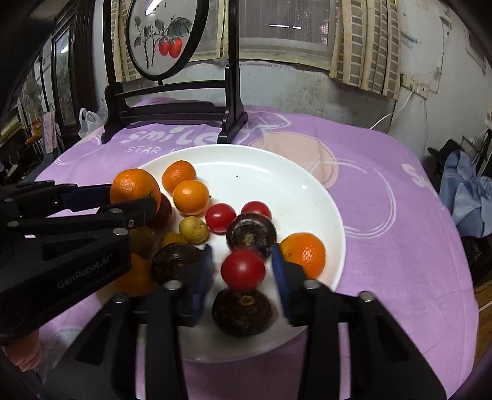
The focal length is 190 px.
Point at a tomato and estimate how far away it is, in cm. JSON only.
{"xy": [243, 271], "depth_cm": 10.3}
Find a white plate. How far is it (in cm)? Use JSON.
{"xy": [238, 175], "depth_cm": 25.2}
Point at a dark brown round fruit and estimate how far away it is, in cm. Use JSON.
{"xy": [175, 256], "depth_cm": 12.7}
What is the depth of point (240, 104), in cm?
35.5
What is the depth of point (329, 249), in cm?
15.0
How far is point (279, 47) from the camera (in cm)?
66.7
